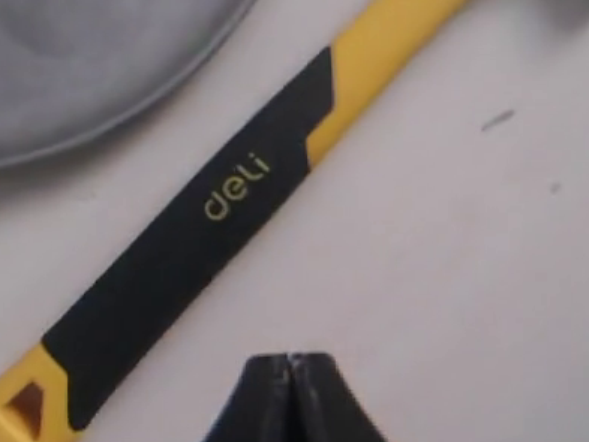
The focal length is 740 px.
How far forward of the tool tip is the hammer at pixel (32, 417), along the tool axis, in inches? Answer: 4.3 inches
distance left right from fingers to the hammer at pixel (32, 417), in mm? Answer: Left by 85 millimeters
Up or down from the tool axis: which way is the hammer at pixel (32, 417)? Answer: Down
